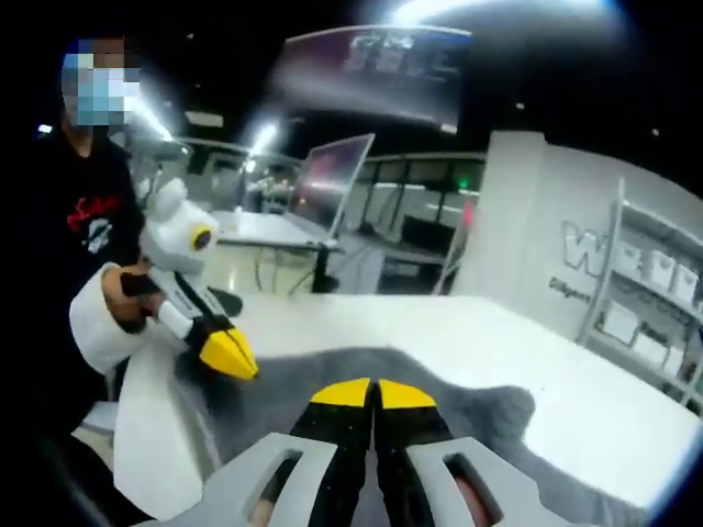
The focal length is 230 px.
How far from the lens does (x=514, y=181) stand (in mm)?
2066

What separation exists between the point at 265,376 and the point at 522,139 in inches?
120.63

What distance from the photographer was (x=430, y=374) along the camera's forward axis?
32.1 centimetres

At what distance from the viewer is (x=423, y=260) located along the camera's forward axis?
241.5cm

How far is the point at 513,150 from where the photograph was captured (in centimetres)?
203.3

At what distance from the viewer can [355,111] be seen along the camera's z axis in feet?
1.457

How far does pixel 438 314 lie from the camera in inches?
24.18

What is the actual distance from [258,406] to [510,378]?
0.408 meters

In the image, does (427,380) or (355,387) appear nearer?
(355,387)

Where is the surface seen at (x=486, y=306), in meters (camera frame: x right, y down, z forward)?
(0.489, 0.134, 0.856)

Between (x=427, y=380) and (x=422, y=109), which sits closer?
(x=427, y=380)

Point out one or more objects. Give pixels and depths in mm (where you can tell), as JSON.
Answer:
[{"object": "towel", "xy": [461, 412], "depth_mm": 234}, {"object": "white cuff", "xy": [98, 324]}, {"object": "screen", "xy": [331, 176], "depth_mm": 511}]

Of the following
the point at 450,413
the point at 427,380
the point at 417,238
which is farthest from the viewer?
the point at 417,238

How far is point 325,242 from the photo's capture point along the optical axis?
0.458m

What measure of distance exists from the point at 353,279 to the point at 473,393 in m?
2.155

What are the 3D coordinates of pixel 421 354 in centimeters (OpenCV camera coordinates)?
(9.6, 13.9, 38.2)

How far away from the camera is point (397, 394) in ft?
0.309

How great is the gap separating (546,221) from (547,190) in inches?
14.33
